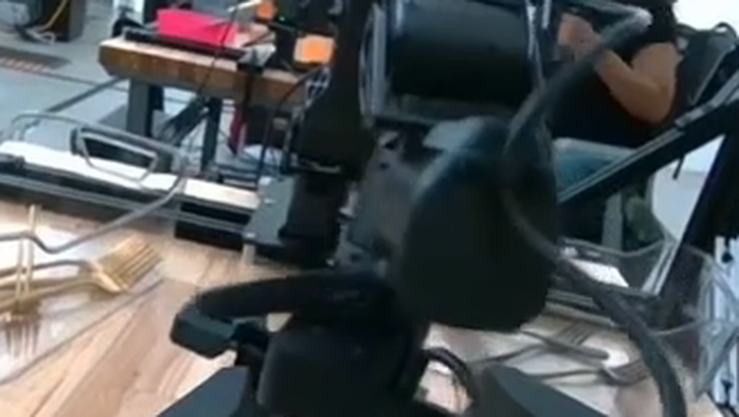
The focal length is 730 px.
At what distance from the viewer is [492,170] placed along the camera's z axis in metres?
0.260

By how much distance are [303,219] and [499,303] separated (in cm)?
45.1

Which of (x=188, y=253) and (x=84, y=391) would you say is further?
(x=188, y=253)

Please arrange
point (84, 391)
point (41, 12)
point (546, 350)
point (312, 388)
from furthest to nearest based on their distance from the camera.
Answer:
1. point (41, 12)
2. point (546, 350)
3. point (84, 391)
4. point (312, 388)

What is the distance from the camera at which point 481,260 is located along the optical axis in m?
0.262

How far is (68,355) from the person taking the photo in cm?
48.2

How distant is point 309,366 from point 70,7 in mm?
5467

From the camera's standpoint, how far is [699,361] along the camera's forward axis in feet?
2.036

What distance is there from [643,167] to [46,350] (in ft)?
1.745

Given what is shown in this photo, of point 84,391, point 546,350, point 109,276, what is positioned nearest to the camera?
point 84,391

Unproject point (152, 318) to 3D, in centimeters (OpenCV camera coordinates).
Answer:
(-17.1, 8.7, 55.6)

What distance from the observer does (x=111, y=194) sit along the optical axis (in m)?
0.729

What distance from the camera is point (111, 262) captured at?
0.581 meters

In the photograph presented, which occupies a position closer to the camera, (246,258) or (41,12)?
(246,258)

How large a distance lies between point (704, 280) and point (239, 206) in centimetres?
45.1

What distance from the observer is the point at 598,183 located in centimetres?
69.9

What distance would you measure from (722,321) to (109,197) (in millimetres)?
565

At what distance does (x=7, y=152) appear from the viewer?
0.766 meters

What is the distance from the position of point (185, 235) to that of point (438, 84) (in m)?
0.450

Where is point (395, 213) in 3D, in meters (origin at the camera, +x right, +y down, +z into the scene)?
(0.009, 0.002, 0.270)

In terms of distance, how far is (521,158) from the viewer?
0.265 metres

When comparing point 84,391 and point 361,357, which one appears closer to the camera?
point 361,357

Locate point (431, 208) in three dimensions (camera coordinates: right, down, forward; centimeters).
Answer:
(2.1, 0.1, 25.7)
